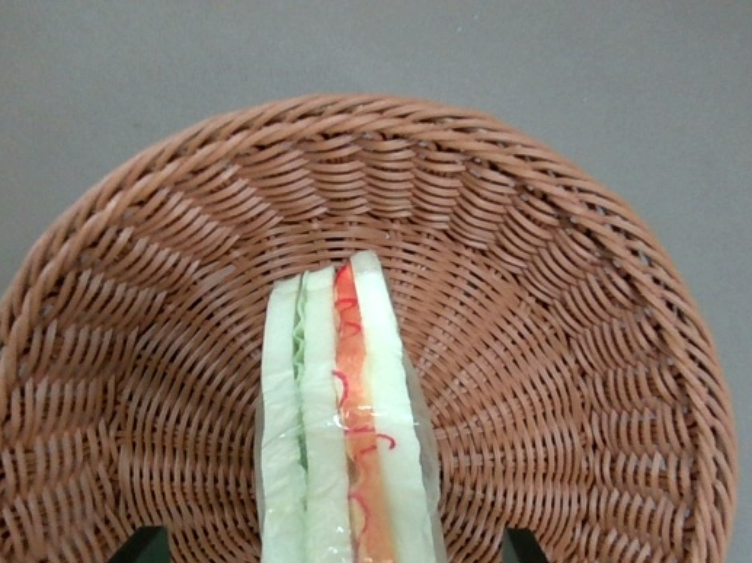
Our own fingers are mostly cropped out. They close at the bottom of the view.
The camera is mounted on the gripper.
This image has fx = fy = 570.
How far away along the pointing direction is the wicker basket at [573, 344] from the gripper fingertips in m? Reply in plain English.
0.095 meters along the approach axis.
Is the wicker basket at [573, 344] on the left or right of the gripper as seen in the photo? Reply in plain English.
Right, that's it.
How far laterally do the gripper fingers have to travel to be aligned with the wrapped sandwich at [348, 488] in m? Reply in plain English.
0.002 meters right.
